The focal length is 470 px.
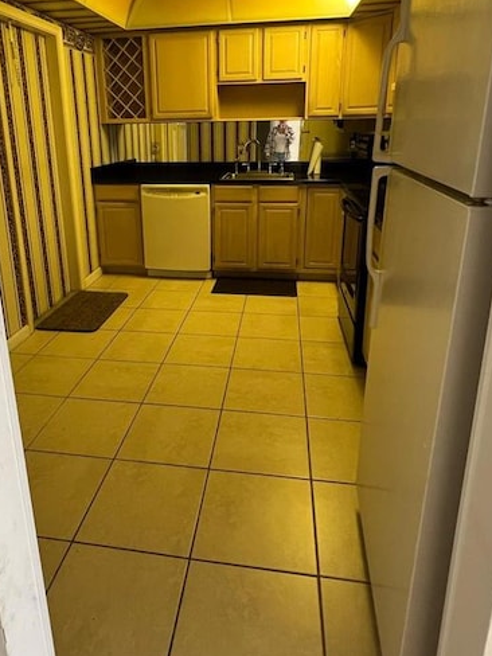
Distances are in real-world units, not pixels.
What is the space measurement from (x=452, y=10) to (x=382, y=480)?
3.74 ft

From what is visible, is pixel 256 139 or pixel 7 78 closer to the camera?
pixel 7 78

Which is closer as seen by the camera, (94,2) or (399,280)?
(399,280)

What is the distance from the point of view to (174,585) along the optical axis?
159 centimetres

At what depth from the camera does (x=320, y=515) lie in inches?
73.7

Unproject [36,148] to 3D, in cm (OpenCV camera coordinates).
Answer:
(-152, -131, 312)

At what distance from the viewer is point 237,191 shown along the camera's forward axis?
156 inches

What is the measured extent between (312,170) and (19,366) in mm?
2861

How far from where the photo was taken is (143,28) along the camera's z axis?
3.64 m

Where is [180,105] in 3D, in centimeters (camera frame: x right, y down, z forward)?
(-59, -201, 392)

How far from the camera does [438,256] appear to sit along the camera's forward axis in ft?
3.03

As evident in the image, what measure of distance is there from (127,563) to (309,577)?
589 millimetres

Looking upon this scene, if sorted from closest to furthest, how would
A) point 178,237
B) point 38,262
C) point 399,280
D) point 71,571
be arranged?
point 399,280, point 71,571, point 38,262, point 178,237

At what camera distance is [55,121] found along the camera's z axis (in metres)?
3.30

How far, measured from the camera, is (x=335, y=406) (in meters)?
2.50

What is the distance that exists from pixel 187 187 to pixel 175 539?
2919 mm

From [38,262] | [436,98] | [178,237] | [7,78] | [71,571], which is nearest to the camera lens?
[436,98]

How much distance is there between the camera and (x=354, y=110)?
3.85 metres

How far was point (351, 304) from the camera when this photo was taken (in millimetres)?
2925

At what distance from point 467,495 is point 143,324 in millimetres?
2765

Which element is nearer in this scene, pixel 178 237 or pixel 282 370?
pixel 282 370

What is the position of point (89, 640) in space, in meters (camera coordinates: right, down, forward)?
(-0.45, 0.86, 1.43)

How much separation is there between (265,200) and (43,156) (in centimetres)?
183
